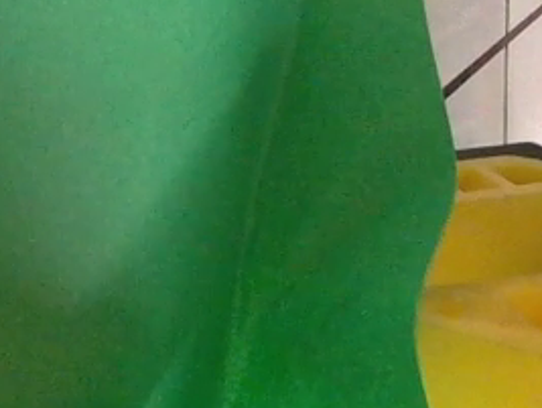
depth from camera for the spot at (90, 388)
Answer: 9.4 cm
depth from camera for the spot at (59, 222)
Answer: 8.6 cm
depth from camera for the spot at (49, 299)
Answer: 8.7 cm
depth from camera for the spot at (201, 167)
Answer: 10.5 cm
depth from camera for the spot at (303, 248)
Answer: 11.5 cm
